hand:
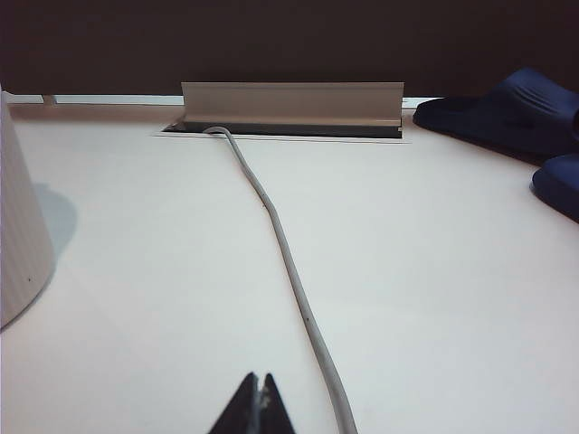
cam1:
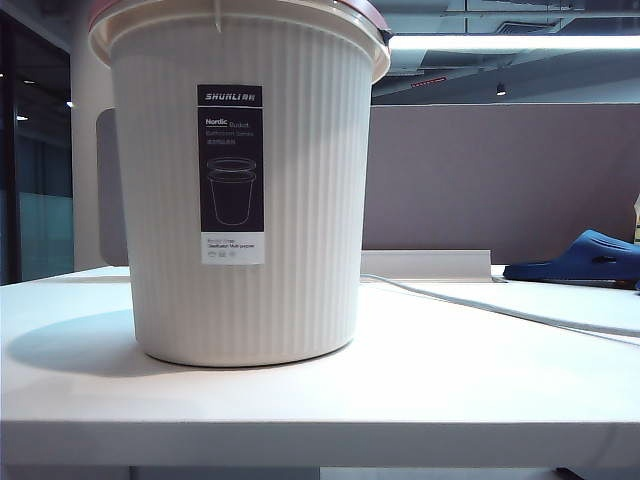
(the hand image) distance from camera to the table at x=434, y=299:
313 millimetres.
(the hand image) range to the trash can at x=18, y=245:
300 millimetres.
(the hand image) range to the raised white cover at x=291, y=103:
687 millimetres.
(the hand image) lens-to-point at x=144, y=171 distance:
541 millimetres.
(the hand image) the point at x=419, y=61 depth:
645 millimetres.
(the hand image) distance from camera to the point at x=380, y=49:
647 millimetres.
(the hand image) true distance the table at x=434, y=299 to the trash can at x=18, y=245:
310 millimetres.
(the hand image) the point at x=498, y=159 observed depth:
521 millimetres.
